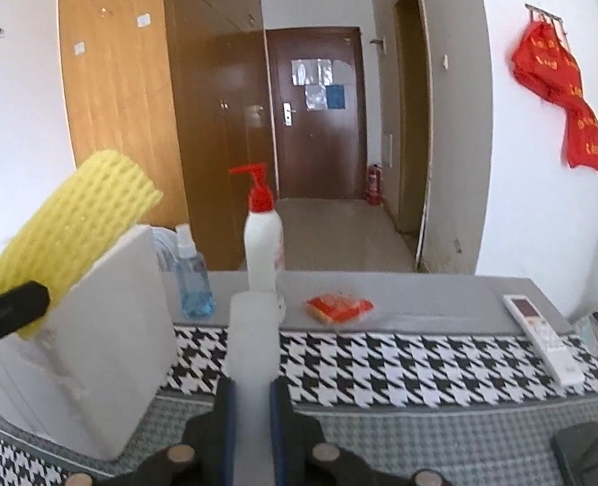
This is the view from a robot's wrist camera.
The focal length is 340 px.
[request] Find the distance between the counter at (416, 422) and the white foam strip at (253, 334).
[reply] 0.22 meters
[request] Find the distance between point (440, 127) and point (483, 134).
[reply] 0.56 meters
[request] Find the distance between point (467, 348) and point (209, 221).
[reply] 1.55 meters
[request] Find the distance between point (286, 177) and point (359, 146).
[reply] 0.93 meters
